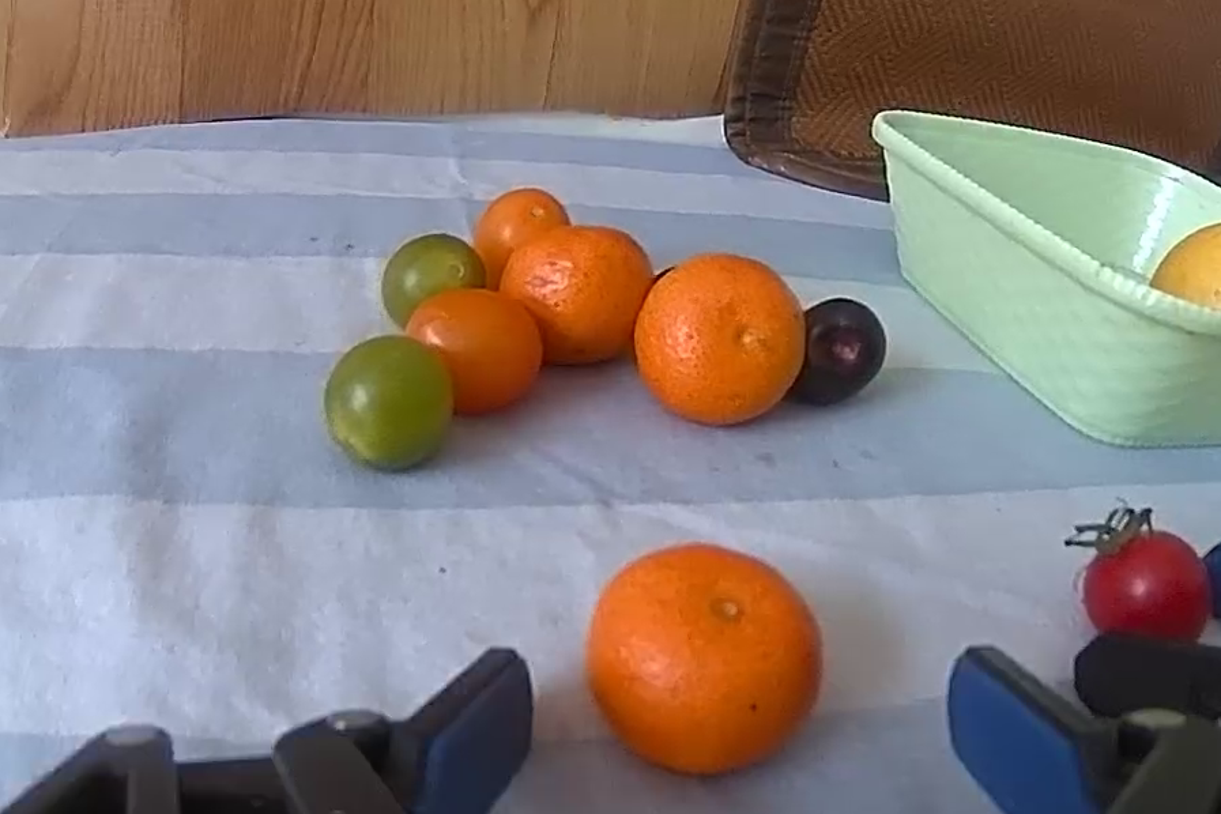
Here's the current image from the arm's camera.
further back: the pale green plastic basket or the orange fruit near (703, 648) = the pale green plastic basket
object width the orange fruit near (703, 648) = 37 millimetres
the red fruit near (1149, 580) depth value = 197 millimetres
